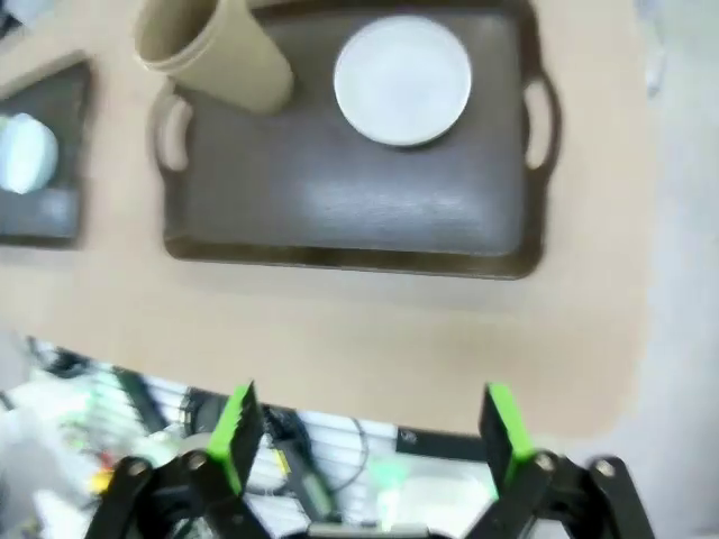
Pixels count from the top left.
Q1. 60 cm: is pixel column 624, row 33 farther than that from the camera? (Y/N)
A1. N

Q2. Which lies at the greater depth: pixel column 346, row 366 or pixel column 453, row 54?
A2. pixel column 346, row 366

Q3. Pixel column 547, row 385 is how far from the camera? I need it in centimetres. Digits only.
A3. 36.9

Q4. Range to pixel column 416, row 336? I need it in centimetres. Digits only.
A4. 39.5

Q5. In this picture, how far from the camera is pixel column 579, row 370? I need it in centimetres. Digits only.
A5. 36.0

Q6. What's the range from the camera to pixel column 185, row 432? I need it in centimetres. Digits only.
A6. 64.7

